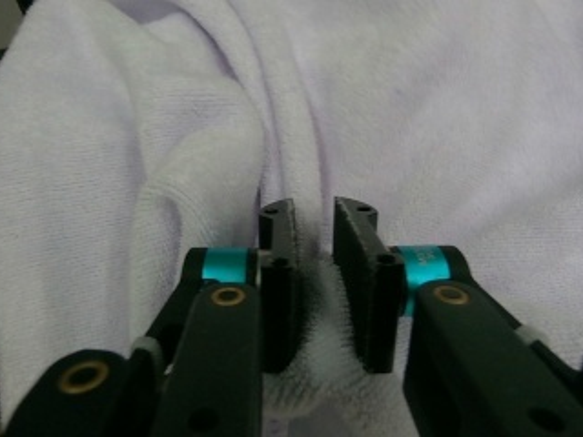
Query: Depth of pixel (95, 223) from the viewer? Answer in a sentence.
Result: It's 126 millimetres away.
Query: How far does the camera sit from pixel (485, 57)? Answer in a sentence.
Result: It's about 169 millimetres away.
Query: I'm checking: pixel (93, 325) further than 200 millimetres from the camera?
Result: no
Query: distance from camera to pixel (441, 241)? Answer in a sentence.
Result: I'd say 130 millimetres.
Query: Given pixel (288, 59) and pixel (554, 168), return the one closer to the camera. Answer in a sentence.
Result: Pixel (554, 168) is nearer.
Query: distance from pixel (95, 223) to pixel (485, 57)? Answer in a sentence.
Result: They're about 166 millimetres apart.
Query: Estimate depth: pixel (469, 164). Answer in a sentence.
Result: It's about 146 millimetres away.
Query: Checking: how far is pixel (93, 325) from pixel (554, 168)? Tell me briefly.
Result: About 159 millimetres apart.
